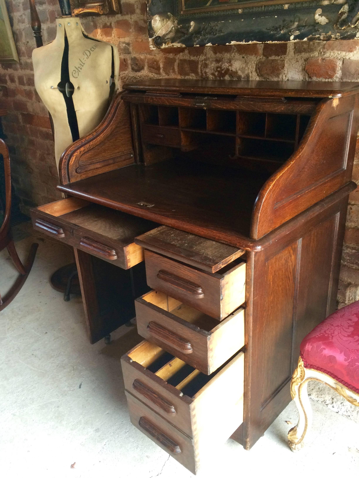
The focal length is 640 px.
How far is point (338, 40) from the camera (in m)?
2.236
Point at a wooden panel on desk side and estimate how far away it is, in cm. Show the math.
Location: (288, 308)
Opposite edges: (244, 446), (334, 193)
Size in the image = sqrt((334 - 244)^2 + (446 - 193)^2) = 269 px
Real size: about 93.4 cm
Distance = focal length * real size / size in the image = 640 * 93.4 / 269 = 222.2 cm
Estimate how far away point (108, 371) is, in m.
2.672
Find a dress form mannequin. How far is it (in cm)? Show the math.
Location: (75, 81)
Opposite edges: (57, 165), (77, 17)
Size in the image = sqrt((77 - 57)^2 + (165 - 17)^2) = 149 px
Real size: about 61.5 cm
Distance = focal length * real size / size in the image = 640 * 61.5 / 149 = 264.2 cm
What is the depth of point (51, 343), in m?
2.884
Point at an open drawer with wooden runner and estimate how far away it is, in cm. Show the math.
Location: (182, 402)
Opposite edges: (122, 367), (234, 430)
Size in the image = sqrt((234 - 122)^2 + (430 - 367)^2) = 129 px
Real size: about 42.1 cm
Distance = focal length * real size / size in the image = 640 * 42.1 / 129 = 208.9 cm
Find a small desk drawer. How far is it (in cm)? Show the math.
Location: (93, 230)
Opposite edges: (31, 210), (141, 248)
Size in the image = sqrt((141 - 31)^2 + (248 - 210)^2) = 116 px
Real size: about 42.9 cm
Distance = focal length * real size / size in the image = 640 * 42.9 / 116 = 236.7 cm
